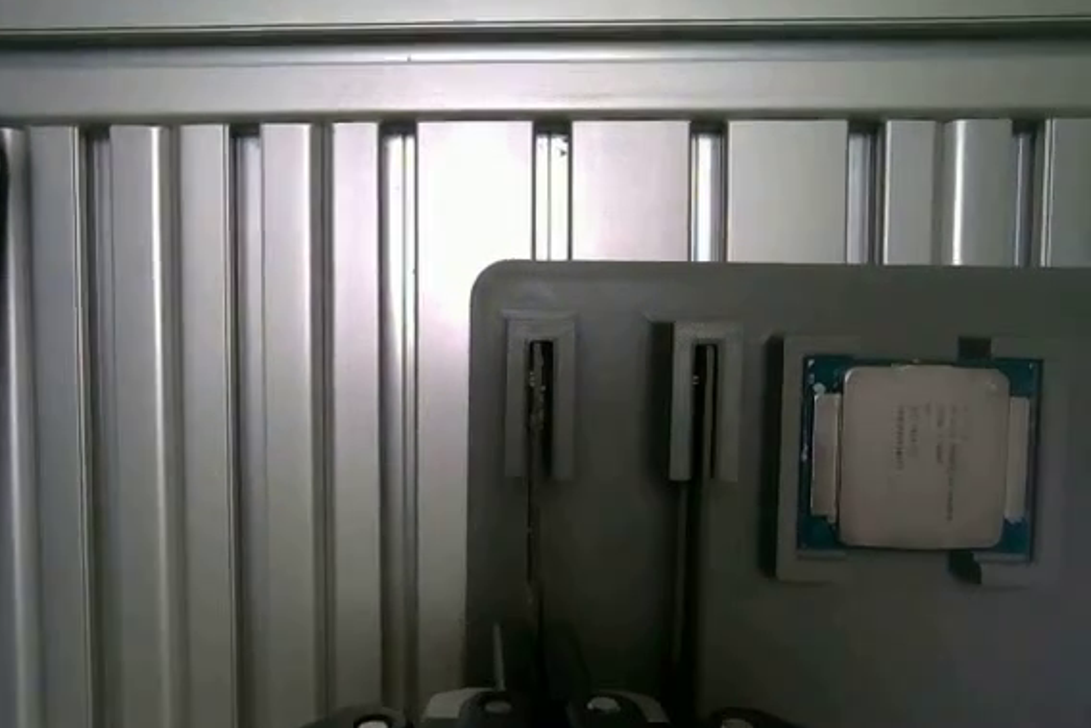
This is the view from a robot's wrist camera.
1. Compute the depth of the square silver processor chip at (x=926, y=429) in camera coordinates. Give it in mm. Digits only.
173
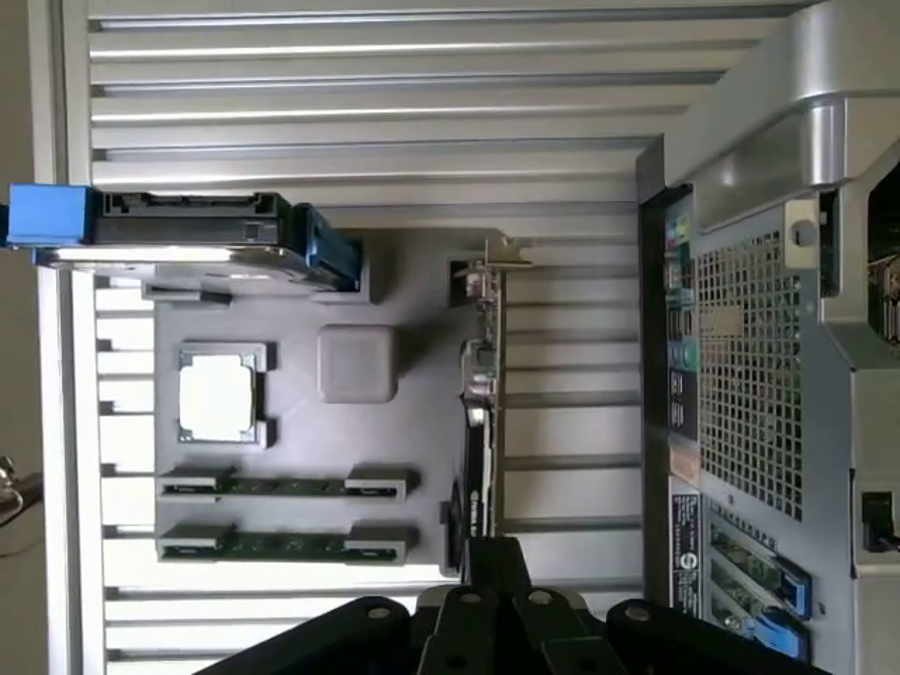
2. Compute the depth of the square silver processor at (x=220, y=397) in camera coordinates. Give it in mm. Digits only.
328
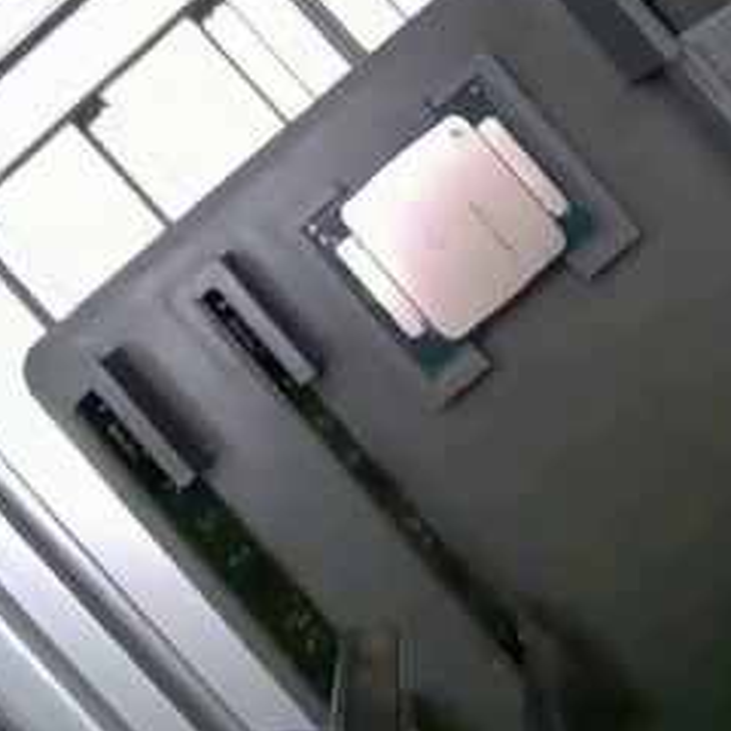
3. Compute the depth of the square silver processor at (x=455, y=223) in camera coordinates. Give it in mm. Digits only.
280
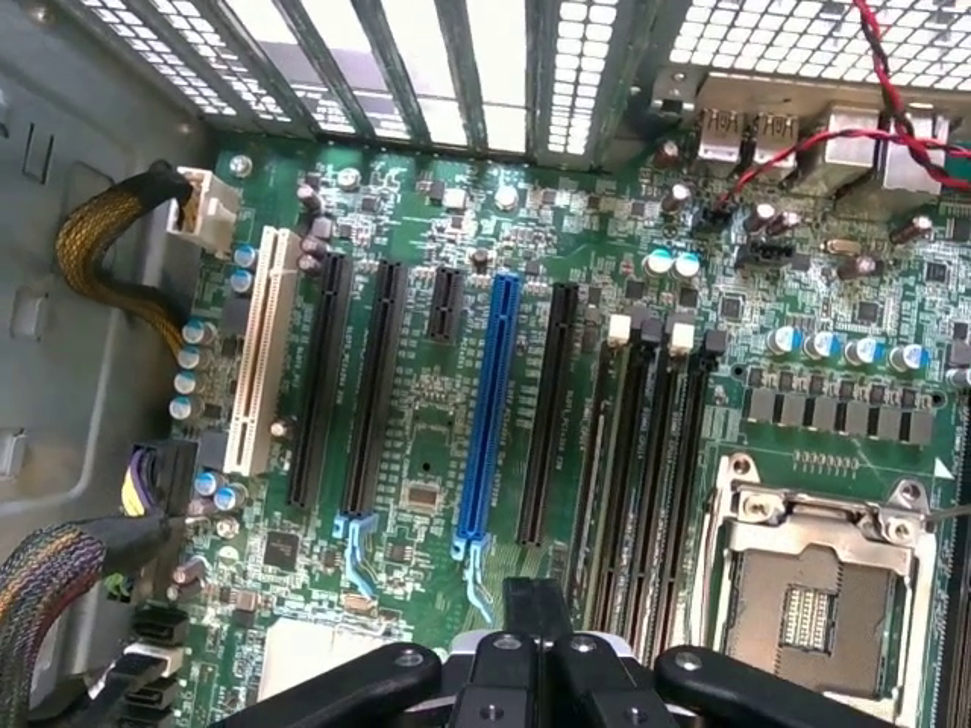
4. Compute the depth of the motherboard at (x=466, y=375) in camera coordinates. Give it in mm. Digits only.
213
